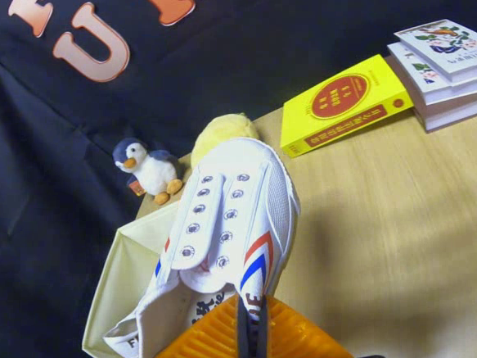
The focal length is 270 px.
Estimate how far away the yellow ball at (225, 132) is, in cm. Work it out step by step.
Actual span ≈ 13.1 cm
Endpoints: (194, 145), (251, 122)
Span in pixels = √((251 − 194)² + (145 − 122)²) = 61 px
Depth = focal length × actual span / span in pixels = 270 × 13.1 / 61 = 58.0 cm
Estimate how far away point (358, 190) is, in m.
0.38
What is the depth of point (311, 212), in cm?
41.1
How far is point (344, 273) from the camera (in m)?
0.31
